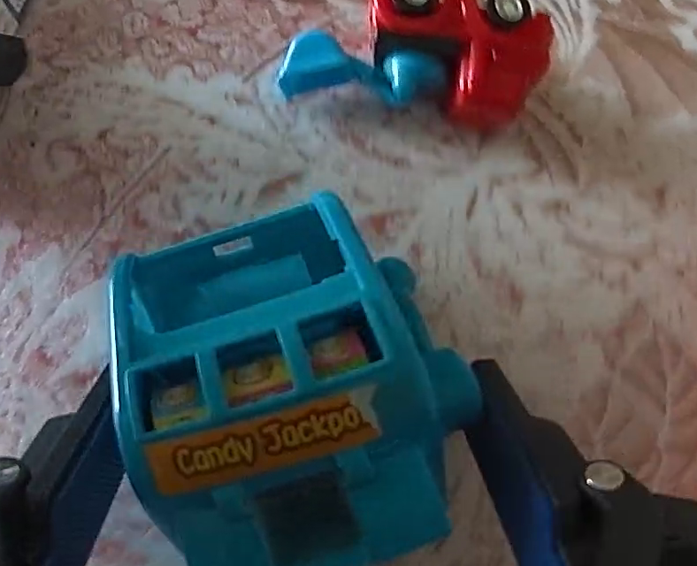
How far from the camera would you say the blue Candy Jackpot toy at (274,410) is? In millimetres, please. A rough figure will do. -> 78 millimetres
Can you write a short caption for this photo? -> A blue toy slot machine sits between dark gripper fingers, with a red and blue wheeled toy lying nearby.
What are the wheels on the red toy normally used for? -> They let the toy roll along a surface.
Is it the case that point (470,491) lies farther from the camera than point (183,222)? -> No
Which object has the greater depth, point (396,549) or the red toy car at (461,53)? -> The red toy car at (461,53)
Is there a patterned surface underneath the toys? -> Yes, the toys are on a surface with a pale and reddish pattern.
